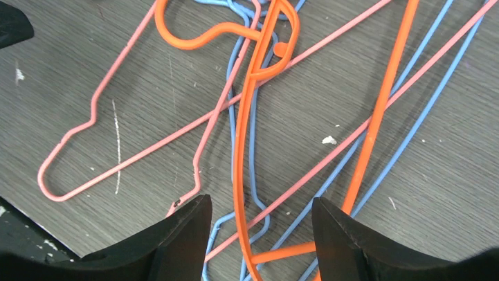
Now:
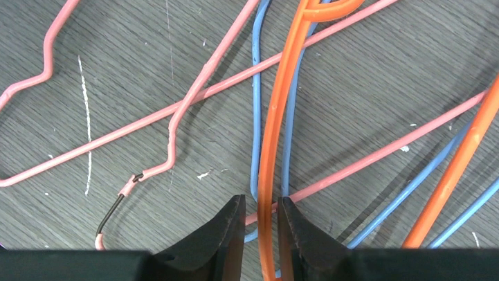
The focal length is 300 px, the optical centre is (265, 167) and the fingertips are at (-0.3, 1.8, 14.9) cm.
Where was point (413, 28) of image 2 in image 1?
[329, 63]
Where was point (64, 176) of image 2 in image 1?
[101, 182]
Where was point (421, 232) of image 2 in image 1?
[351, 200]
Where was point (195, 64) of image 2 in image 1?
[189, 98]
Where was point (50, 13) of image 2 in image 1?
[96, 75]
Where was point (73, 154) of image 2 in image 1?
[111, 171]
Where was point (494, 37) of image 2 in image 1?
[382, 65]
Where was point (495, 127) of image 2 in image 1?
[393, 122]
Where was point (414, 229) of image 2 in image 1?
[346, 198]
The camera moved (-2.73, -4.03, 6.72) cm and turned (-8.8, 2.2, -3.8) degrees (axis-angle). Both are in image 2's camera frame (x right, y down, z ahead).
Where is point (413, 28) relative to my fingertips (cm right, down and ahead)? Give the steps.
Match in image 1: (329, 63)
Lens distortion: small
Corrected for the turn = (329, 63) rotated by (8.8, -2.2, 3.8) degrees = (330, 14)
Disparity in x = 330 - 413 = -83 px
Pixels from centre = 330 - 265 = 65 px
Depth = (focal length * move right - pixels from centre * move ahead) / disparity = (300 * (-2.73) - 65 * 6.72) / (-83) = (-819 - 436.8) / (-83) = -1255.8 / (-83) = 15.1 cm
Right of the camera = (x - centre x) * depth / focal length = (413 - 265) * 15.1 / 300 = 7.4 cm
Down from the camera = (y - centre y) * depth / focal length = (28 - 167) * 15.1 / 300 = -7.0 cm
Offset = (right, down, depth) - fingertips = (7.4, -7.0, 15.1) - (-0.3, 1.8, 14.9) = (7.7, -8.8, 0.2) cm
Between the fingers? no
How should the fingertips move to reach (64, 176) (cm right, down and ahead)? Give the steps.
Match in image 1: (101, 182)
Lens distortion: small
Corrected for the turn = (101, 182) rotated by (8.8, -2.2, 3.8) degrees = (85, 124)
Disparity in y = 124 - 176 = -52 px
Pixels from centre = 124 - 167 = -43 px
Depth = (focal length * move down - pixels from centre * move ahead) / disparity = (300 * (-4.03) - (-43) * 6.72) / (-52) = (-1209 - (-288.96)) / (-52) = -920.04 / (-52) = 17.7 cm
Right of the camera: about -12.0 cm
Down from the camera: about 0.6 cm
Offset = (right, down, depth) - fingertips = (-12.0, 0.6, 17.7) - (-0.3, 1.8, 14.9) = (-11.7, -1.2, 2.8) cm
Between the fingers? no
